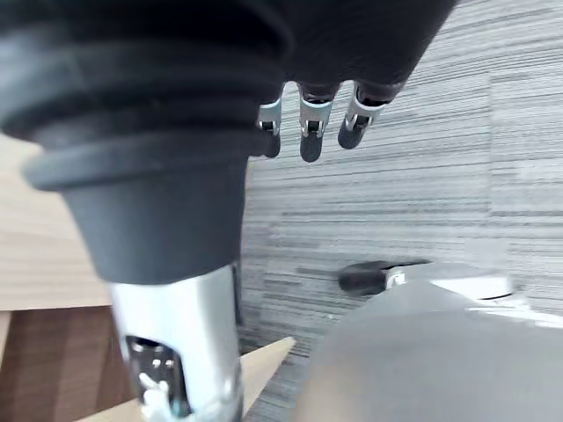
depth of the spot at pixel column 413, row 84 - 63.2 centimeters
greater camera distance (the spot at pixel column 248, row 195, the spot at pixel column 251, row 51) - the spot at pixel column 248, row 195
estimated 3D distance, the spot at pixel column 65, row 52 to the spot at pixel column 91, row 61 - 0.4 centimeters
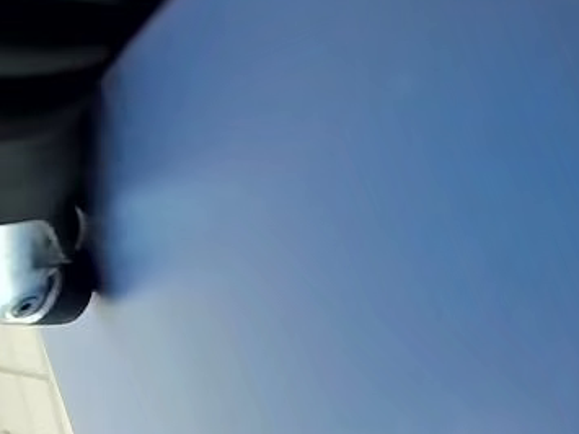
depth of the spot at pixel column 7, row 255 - 8.3 centimeters
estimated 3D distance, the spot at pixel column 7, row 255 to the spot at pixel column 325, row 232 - 5.2 centimeters
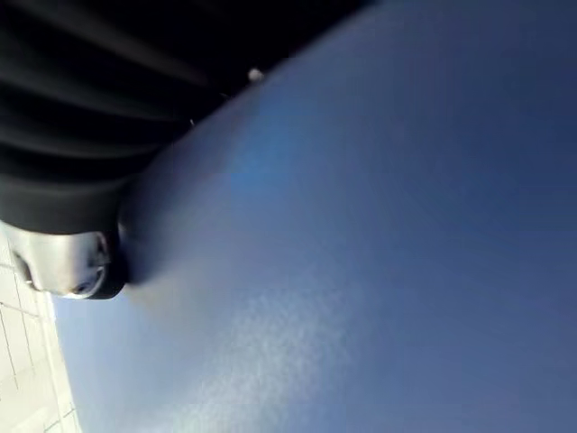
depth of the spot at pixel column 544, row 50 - 8.7 centimeters
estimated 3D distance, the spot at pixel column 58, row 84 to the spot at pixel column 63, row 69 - 0.7 centimeters
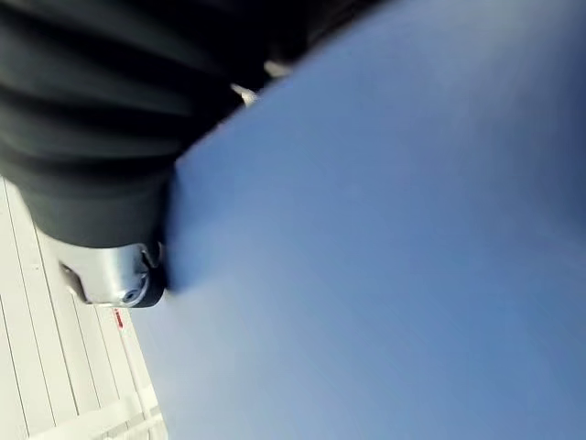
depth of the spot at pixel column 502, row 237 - 4.3 centimeters
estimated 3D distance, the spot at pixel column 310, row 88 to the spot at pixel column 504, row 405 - 9.9 centimeters
